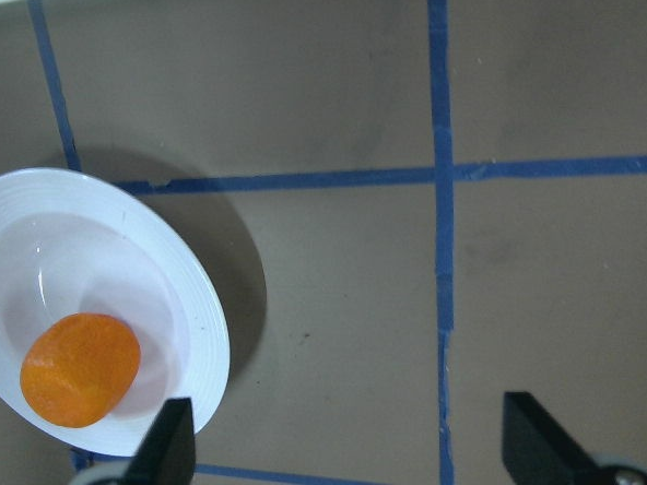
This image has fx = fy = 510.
Is the right half of the image free of the orange at [80, 367]?
=> yes
If you were moving the orange at [80, 367] instead, would you move it left or right, as the camera sees it, to put it dead centre?
=> right
